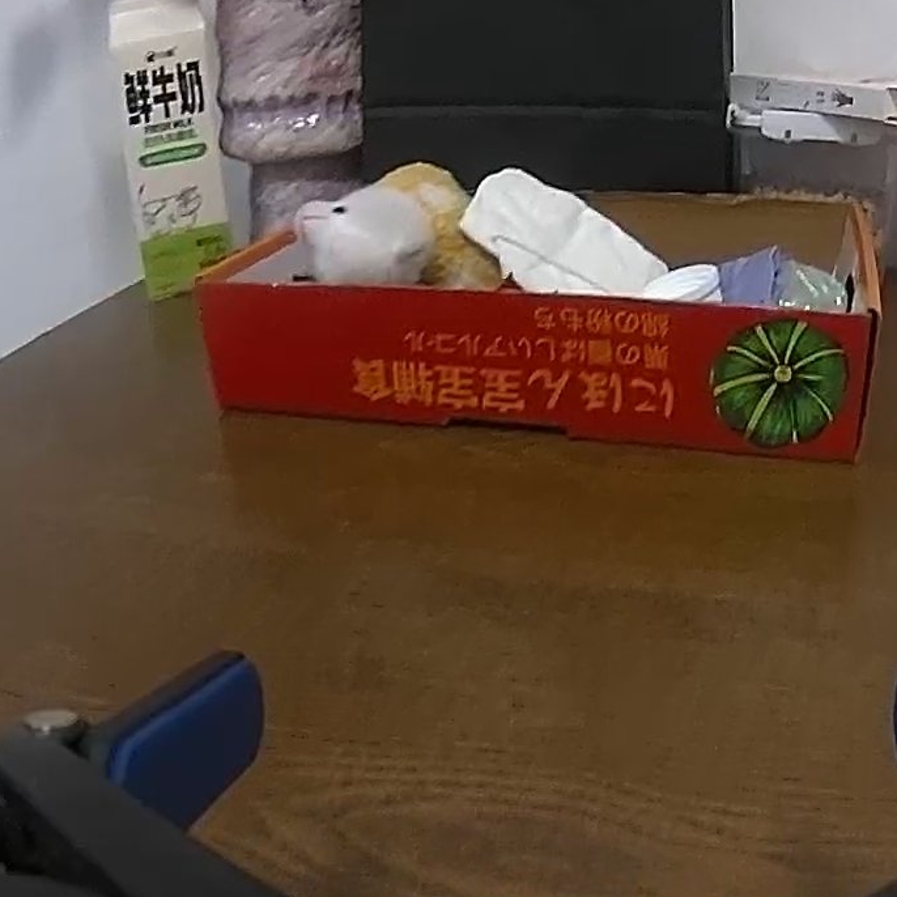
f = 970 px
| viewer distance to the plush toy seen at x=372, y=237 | 436 millimetres. |
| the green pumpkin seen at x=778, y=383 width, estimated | 57 millimetres. |
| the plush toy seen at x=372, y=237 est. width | 65 millimetres. |
